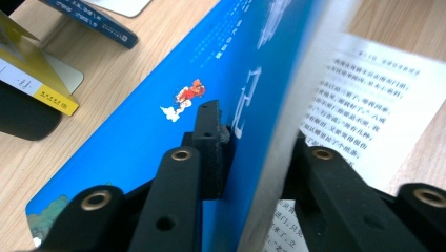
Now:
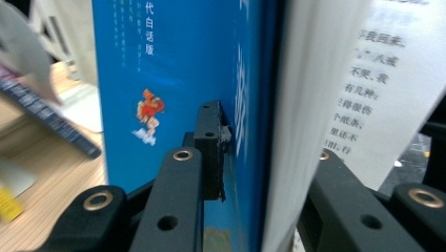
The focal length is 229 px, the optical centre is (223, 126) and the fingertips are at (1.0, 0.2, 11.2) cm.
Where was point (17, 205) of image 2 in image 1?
[73, 100]
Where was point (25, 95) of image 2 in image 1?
out of view
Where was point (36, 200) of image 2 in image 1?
[87, 95]
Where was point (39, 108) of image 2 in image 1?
out of view
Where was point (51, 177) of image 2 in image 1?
[96, 72]
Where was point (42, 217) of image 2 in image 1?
[94, 112]
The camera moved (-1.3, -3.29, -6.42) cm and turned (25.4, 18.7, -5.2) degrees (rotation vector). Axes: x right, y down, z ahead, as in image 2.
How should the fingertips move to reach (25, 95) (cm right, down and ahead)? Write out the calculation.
Match in image 1: out of view, so can't triangulate
Depth by eye ≈ 19.4 cm
Right of the camera = (x - centre x) × depth / focal length = (25 - 223) × 19.4 / 229 = -16.8 cm
Down from the camera = (y - centre y) × depth / focal length = (95 - 126) × 19.4 / 229 = -2.6 cm
From the fingertips = (right, down, depth) - fingertips = (-16.8, -2.6, 19.4) - (1.0, 0.2, 11.2) = (-17.8, -2.8, 8.2) cm
Would closing now pinch that exact spot? no
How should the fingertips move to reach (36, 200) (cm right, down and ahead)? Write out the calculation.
Match in image 1: (87, 95)
Lens distortion: small
With the camera's turn undone = (87, 95) rotated by (-25.4, -18.7, 5.2) degrees = (-52, 185)
Shift in x = -52 - 36 = -88 px
Pixels from centre = -52 - 223 = -275 px
Depth = (focal length × move right - pixels from centre × move ahead) / shift = (229 × (-1.3) - (-275) × (-6.42)) / (-88) = (-297.7 - 1765.5) / (-88) = -2063.2 / (-88) = 23.4 cm
Right of the camera ≈ -19.3 cm
Down from the camera ≈ 7.7 cm
From the fingertips = (right, down, depth) - fingertips = (-19.3, 7.7, 23.4) - (1.0, 0.2, 11.2) = (-20.3, 7.5, 12.2) cm
Would closing now pinch that exact spot? no
